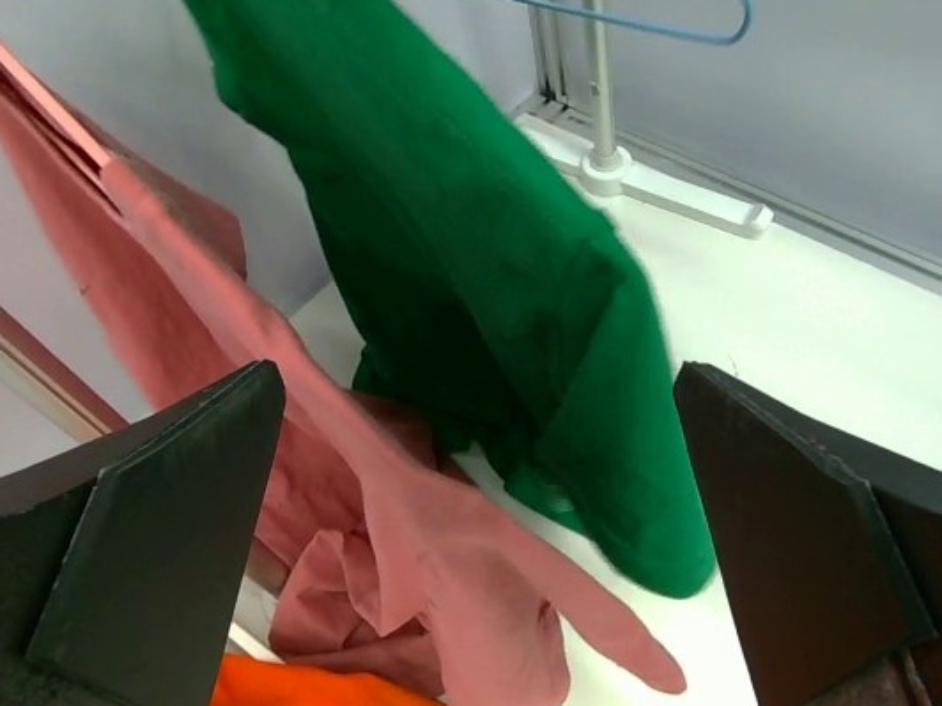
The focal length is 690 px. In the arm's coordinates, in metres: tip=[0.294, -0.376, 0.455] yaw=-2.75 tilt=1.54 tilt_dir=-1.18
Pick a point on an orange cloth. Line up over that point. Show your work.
Orange cloth: at (308, 685)
Spot straight below the gripper: (590, 701)
Error right in the image ≈ -0.173 m
Error up in the image ≈ -0.001 m
Image right, in the arm's axes = (cos(yaw), sin(yaw)) = (cos(-2.75), sin(-2.75)) = (-0.924, -0.382)
Image up, in the arm's axes = (-sin(yaw), cos(yaw)) = (0.382, -0.924)
Move = error right * image right + error up * image up = -0.173 * (-0.924, -0.382) + (-0.001) * (0.382, -0.924) = (0.159, 0.067) m
Goal = tip + move = (0.294, -0.376) + (0.159, 0.067) = (0.453, -0.309) m
Distance to move = sqrt(0.159^2 + 0.067^2) = 0.173 m
Lined up before moving (within 0.02 m)? 0.173 >= 0.02, so no
